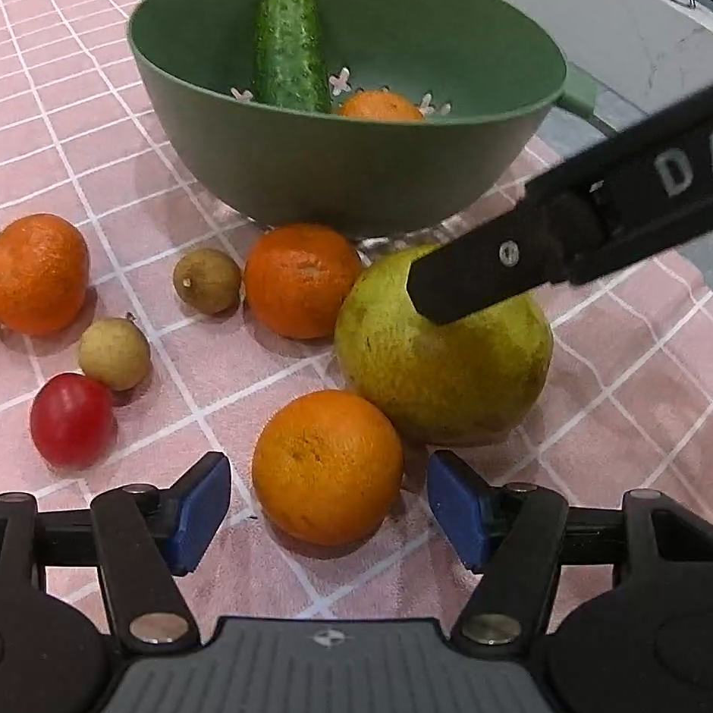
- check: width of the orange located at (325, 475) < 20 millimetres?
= No
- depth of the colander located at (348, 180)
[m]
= 0.187
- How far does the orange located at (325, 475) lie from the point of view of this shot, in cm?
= 13.4
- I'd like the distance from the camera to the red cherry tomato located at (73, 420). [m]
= 0.162
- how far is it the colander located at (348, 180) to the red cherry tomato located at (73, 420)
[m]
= 0.120
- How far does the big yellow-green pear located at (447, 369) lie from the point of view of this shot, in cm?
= 14.9
